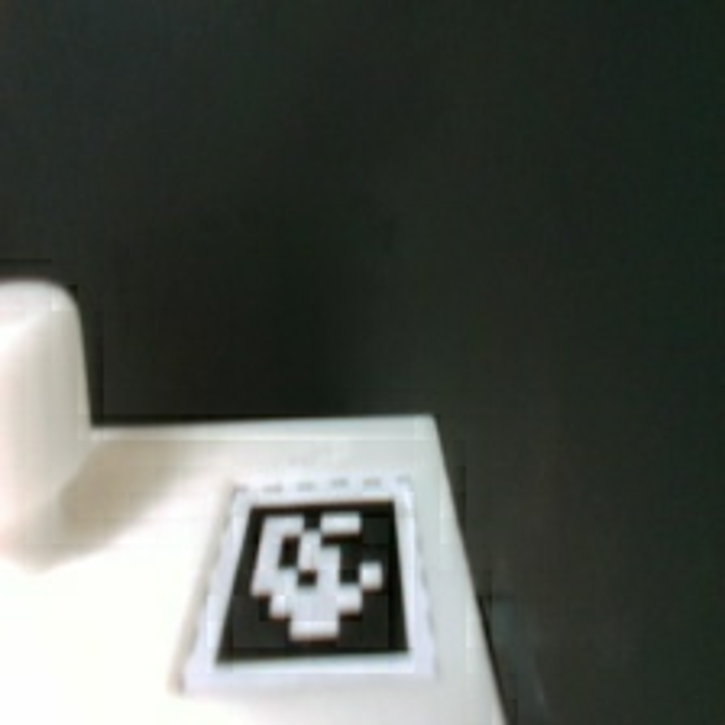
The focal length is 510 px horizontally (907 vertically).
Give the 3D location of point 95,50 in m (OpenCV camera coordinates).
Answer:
(-0.063, -0.040, 0.119)

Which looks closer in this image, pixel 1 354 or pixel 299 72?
pixel 1 354

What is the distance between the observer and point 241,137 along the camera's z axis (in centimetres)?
12.5

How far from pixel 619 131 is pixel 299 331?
0.09 meters

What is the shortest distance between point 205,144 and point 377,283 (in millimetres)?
46

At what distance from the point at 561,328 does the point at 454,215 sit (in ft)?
0.11

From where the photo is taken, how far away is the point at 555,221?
0.13m

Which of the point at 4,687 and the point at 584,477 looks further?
the point at 584,477

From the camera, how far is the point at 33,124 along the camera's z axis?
122mm

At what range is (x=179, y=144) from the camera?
0.12m

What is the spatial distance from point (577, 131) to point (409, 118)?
4.3 cm

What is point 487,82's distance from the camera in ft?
0.41

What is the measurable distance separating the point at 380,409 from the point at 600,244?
63 mm

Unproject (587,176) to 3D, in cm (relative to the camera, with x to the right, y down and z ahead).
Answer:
(5.6, -2.6, 13.1)

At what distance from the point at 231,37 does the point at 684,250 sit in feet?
0.39

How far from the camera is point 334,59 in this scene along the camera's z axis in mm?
123

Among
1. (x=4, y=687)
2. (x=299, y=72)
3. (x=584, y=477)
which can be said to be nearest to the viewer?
(x=4, y=687)

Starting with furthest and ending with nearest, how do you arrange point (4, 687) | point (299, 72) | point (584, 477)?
point (584, 477) > point (299, 72) > point (4, 687)

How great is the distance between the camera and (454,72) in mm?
125

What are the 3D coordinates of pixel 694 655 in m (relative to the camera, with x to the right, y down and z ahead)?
(0.103, 0.053, 0.161)

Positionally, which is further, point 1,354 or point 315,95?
point 315,95

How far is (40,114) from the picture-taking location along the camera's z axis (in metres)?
0.12

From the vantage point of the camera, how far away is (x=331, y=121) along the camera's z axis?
125mm
